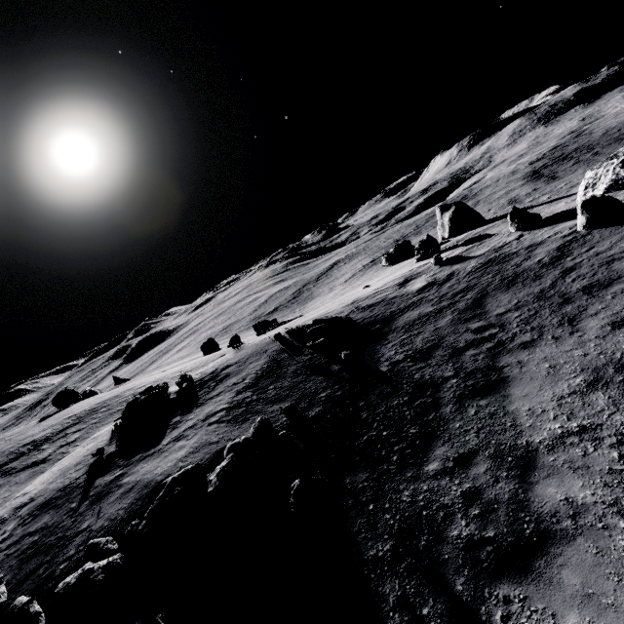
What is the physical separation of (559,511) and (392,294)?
13.8m

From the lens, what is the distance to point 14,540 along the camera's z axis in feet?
39.0

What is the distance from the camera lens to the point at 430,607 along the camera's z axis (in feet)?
16.4

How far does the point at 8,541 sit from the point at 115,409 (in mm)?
12441

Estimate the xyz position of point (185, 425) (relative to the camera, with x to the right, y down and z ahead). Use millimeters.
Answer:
(-5267, 4739, 13016)

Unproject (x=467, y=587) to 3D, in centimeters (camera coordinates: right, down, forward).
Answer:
(250, 443, 502)

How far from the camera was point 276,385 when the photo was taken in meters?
13.0

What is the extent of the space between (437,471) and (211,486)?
566 centimetres

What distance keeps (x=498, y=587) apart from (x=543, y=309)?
851 centimetres

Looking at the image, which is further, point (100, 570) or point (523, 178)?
point (523, 178)

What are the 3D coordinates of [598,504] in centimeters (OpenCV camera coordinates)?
(475, 319, 518)

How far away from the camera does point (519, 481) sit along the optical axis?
6.07 m

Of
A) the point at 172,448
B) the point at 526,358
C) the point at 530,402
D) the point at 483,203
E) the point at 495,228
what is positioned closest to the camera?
the point at 530,402

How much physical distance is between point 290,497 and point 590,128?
93.8 m

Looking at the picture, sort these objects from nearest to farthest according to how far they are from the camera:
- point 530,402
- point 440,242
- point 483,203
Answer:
point 530,402 < point 440,242 < point 483,203

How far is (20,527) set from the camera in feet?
41.1

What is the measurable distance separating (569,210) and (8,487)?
36693 mm

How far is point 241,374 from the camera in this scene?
609 inches

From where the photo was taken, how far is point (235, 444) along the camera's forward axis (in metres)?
9.32

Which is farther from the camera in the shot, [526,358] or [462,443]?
[526,358]

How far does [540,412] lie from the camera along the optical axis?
7.12 meters

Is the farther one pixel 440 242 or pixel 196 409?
pixel 440 242

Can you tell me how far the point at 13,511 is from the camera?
47.1 feet
